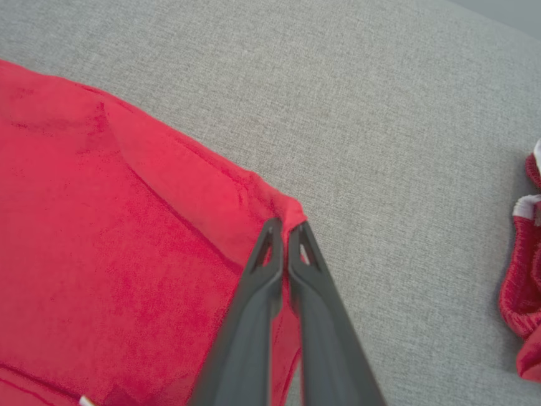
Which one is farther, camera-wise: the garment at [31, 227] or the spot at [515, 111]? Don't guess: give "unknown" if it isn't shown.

The spot at [515, 111].

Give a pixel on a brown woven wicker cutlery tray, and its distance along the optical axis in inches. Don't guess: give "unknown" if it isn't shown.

unknown

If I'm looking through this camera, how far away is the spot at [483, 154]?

8.5 inches.

